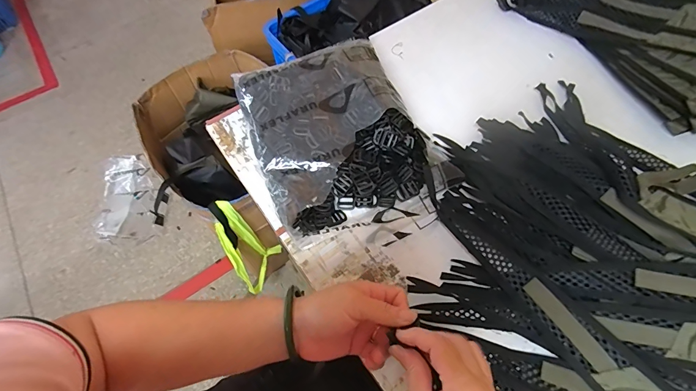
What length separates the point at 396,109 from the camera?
574 millimetres

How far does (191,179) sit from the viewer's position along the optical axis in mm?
1002

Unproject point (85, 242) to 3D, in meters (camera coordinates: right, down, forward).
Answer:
(-0.965, 0.172, 1.317)

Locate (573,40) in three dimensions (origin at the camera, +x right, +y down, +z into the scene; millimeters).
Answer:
(433, -299, 689)

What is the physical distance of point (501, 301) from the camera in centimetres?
46.0

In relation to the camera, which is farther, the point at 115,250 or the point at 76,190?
the point at 76,190

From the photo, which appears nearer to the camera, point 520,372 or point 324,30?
point 520,372

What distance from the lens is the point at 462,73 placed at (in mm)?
686

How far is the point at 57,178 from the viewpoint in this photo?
148.0 cm

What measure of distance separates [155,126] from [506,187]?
1.027m

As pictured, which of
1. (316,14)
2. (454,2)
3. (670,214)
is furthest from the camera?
(316,14)

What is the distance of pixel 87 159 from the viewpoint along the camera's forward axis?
4.999ft

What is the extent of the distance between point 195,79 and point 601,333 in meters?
1.156

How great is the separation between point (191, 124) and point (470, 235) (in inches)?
37.70

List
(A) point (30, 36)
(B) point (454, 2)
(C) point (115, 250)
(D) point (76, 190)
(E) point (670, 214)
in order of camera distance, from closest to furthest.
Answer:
(E) point (670, 214) → (B) point (454, 2) → (C) point (115, 250) → (D) point (76, 190) → (A) point (30, 36)

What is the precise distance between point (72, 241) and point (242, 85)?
3.808 feet

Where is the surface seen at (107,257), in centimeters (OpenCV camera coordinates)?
(-87.9, 22.7, 130.9)

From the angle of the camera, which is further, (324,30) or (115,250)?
(115,250)

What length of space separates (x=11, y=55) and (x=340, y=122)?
2.246m

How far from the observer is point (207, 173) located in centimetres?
101.5

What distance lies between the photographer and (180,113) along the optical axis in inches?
44.73

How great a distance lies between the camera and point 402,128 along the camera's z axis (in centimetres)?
57.6

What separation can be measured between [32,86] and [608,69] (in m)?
2.498
